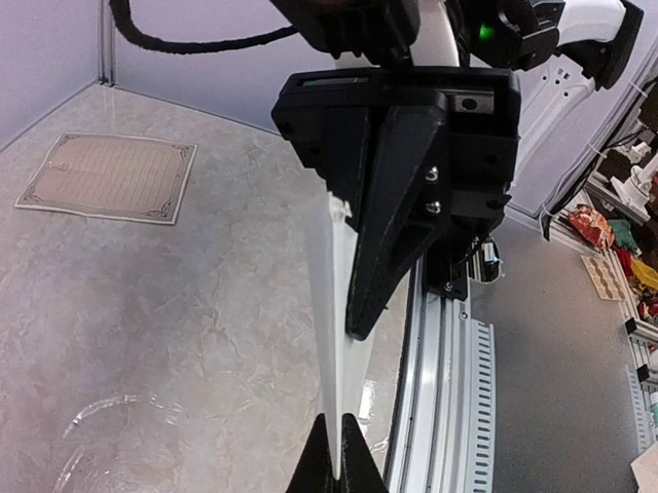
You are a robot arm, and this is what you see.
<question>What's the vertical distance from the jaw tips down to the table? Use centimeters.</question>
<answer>approx. 25.6 cm</answer>
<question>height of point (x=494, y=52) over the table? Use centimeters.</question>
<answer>approx. 32.4 cm</answer>
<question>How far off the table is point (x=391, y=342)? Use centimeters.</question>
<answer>approx. 0.0 cm</answer>
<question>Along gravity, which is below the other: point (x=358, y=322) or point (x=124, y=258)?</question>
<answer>point (x=124, y=258)</answer>
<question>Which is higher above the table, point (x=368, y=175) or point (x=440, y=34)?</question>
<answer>point (x=440, y=34)</answer>
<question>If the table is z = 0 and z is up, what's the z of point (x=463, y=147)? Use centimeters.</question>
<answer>approx. 29.8 cm</answer>
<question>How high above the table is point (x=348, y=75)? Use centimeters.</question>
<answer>approx. 30.3 cm</answer>
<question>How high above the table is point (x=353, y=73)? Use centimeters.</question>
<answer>approx. 30.5 cm</answer>
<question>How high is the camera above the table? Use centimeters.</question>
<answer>approx. 35.7 cm</answer>
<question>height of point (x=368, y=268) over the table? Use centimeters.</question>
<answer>approx. 27.4 cm</answer>
